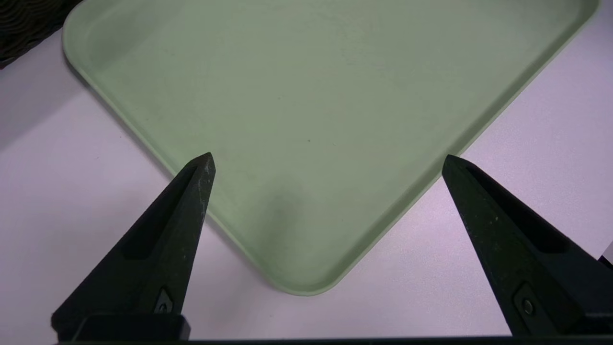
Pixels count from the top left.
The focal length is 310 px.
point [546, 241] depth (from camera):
7.8 centimeters
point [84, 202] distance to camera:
21.3 centimeters
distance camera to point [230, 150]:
22.7 centimeters
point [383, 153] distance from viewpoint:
23.8 centimeters
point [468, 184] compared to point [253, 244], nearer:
point [468, 184]
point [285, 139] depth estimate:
23.3 centimeters
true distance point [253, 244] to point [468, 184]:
15.5 centimeters
